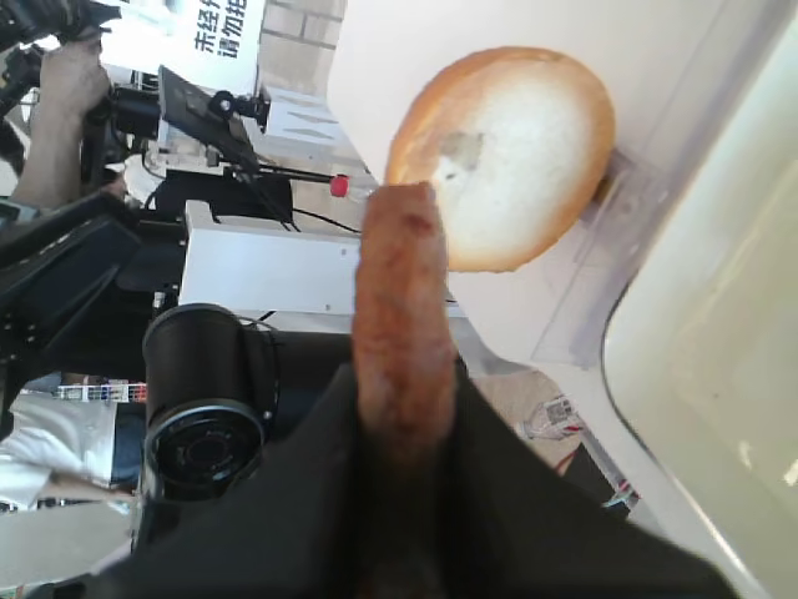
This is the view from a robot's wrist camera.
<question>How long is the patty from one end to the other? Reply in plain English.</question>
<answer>End to end, the patty spans about 4.7 centimeters.</answer>
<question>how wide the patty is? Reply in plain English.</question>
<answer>The breadth of the patty is about 1.4 centimeters.</answer>
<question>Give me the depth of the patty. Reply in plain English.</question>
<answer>The distance between the lens and the patty is 9.0 centimeters.</answer>
